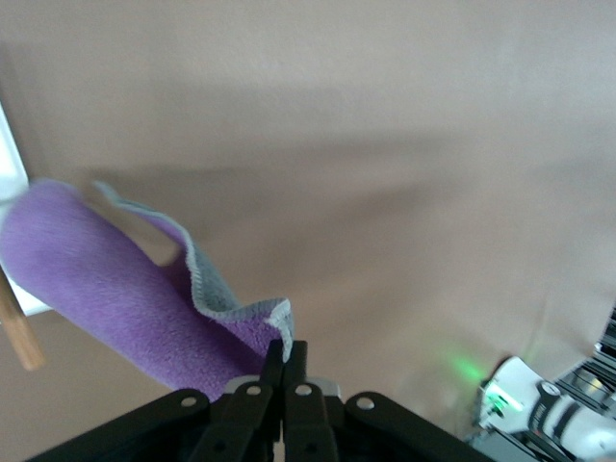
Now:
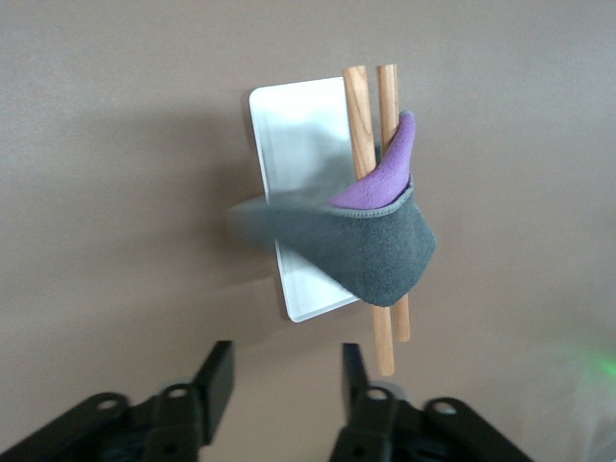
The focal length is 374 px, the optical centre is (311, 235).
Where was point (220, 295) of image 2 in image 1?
out of view
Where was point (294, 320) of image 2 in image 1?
out of view
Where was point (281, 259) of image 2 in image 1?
out of view
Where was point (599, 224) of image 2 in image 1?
[407, 227]
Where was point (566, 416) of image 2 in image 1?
hidden
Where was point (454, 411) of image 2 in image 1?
on the gripper
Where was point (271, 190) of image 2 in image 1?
out of view
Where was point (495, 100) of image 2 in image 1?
[240, 84]
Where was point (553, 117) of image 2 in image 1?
[332, 110]
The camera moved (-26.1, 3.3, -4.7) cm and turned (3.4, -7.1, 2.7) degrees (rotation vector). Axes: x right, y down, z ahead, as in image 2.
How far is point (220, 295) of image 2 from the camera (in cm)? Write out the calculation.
In image 1: out of view, so can't triangulate
Depth ≈ 36.8 cm
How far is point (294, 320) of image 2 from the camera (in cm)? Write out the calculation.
In image 1: out of view, so can't triangulate
Depth ≈ 40.6 cm
